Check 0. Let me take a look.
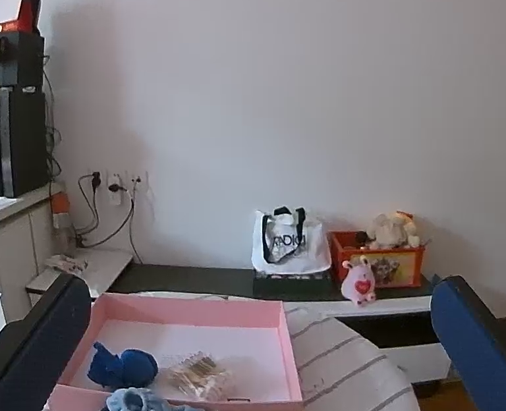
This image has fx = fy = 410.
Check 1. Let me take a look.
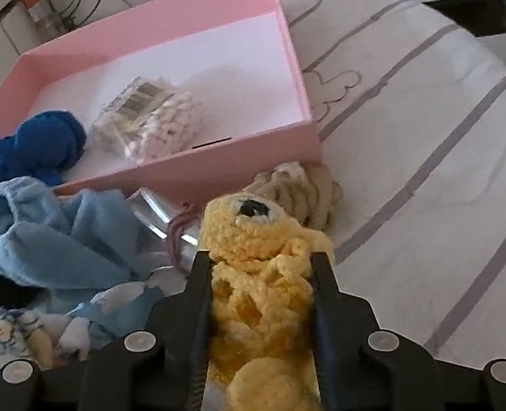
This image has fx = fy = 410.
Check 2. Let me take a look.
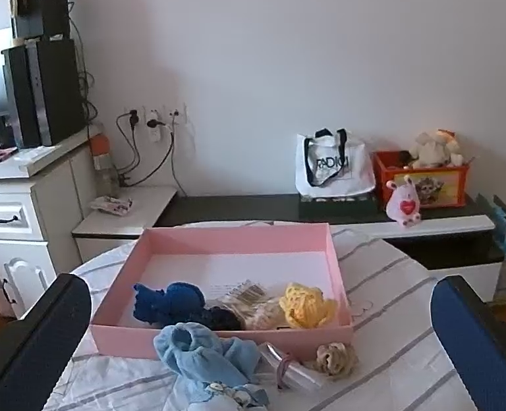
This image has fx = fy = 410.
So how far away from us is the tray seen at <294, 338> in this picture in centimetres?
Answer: About 40 cm
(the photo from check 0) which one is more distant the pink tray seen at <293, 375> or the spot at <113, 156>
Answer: The spot at <113, 156>
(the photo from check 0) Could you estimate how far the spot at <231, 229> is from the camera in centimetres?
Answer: About 167 cm
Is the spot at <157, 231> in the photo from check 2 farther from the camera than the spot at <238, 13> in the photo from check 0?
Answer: No
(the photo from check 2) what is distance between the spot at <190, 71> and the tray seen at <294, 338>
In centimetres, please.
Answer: About 134 cm
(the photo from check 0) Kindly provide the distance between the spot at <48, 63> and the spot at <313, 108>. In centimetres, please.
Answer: About 114 cm
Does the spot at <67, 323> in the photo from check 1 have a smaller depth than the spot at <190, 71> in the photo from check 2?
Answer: Yes
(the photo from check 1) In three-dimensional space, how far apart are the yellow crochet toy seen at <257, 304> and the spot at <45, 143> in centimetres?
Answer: About 23 cm
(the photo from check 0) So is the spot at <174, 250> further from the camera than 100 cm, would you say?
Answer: Yes
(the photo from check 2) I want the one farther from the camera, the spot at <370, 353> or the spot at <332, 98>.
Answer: The spot at <332, 98>
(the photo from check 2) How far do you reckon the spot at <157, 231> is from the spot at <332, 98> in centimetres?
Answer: About 111 cm
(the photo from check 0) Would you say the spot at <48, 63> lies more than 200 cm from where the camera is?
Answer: No
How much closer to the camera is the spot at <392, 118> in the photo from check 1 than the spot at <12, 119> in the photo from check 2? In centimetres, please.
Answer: 107 cm
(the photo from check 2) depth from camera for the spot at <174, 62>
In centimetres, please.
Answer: About 152 cm
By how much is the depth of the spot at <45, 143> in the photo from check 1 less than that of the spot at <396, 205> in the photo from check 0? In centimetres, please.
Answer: 139 cm
